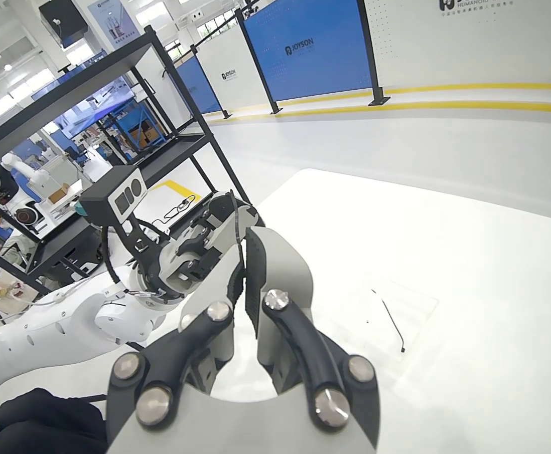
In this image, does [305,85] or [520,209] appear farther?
[305,85]

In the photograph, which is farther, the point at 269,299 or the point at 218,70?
the point at 218,70

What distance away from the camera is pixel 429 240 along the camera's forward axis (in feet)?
1.327

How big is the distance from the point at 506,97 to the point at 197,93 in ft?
14.374

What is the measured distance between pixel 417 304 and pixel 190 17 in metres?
5.384

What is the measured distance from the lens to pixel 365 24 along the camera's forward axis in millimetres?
2033

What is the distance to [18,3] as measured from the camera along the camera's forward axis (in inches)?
118.24

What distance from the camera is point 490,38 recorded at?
158.6cm

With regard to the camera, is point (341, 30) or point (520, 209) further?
point (341, 30)

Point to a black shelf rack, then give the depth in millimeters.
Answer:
(180, 149), 920 millimeters

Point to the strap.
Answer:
[237,232]

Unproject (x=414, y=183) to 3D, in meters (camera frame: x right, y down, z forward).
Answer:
(0.789, -0.237, 1.459)

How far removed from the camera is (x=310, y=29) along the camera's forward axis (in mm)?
2415

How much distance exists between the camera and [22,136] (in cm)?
68.0

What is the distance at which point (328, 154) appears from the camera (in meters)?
2.086

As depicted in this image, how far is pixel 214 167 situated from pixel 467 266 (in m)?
2.734

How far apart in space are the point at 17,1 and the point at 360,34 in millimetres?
5030

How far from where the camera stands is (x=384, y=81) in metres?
2.279

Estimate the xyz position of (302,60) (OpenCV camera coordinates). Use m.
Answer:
(0.298, -1.822, 2.716)

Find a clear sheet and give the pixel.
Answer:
(420, 306)
